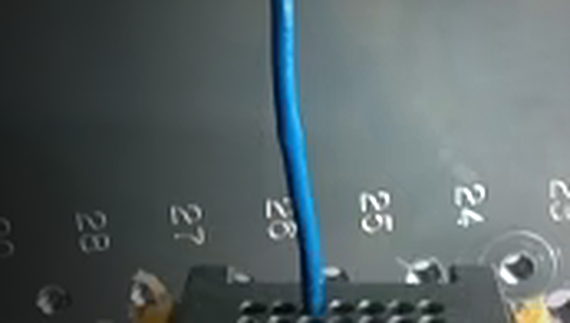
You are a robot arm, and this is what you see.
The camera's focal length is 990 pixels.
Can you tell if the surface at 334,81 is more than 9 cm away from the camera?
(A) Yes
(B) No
(A)
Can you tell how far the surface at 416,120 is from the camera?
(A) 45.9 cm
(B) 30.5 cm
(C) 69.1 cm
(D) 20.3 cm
(D)
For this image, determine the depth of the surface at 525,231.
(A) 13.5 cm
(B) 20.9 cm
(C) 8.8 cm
(B)
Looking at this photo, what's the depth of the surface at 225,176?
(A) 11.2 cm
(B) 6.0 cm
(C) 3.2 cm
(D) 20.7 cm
(D)
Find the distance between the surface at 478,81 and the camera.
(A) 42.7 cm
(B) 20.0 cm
(B)
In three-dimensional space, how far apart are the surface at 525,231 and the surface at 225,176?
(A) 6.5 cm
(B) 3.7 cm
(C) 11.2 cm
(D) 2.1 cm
(A)
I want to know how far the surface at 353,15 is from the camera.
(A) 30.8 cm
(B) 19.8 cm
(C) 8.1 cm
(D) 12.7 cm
(B)
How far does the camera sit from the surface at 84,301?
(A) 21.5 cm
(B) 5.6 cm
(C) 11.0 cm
(A)
